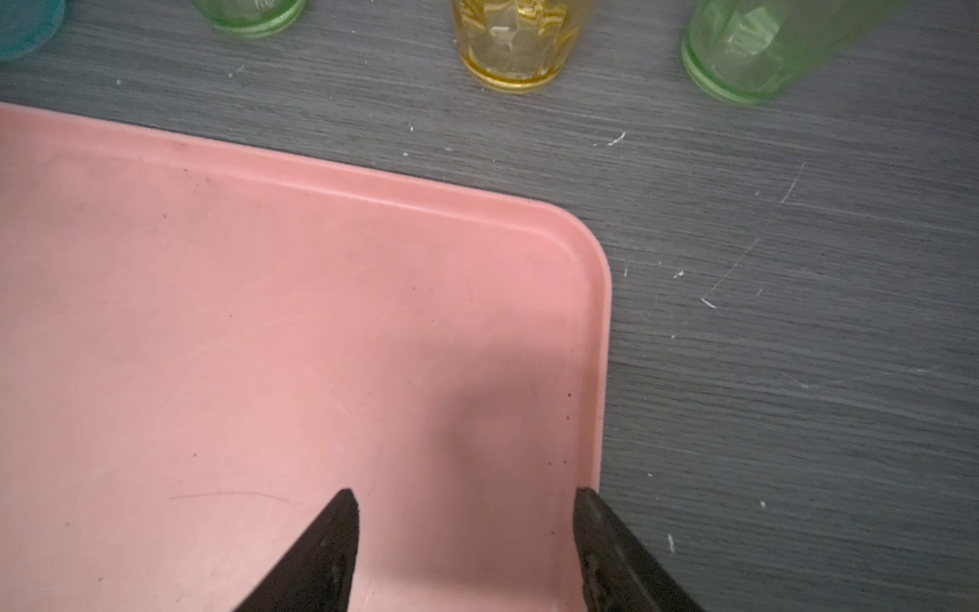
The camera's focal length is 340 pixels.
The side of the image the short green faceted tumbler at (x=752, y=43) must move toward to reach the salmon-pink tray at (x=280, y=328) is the left.
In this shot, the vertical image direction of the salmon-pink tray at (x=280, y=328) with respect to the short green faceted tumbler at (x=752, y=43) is down.
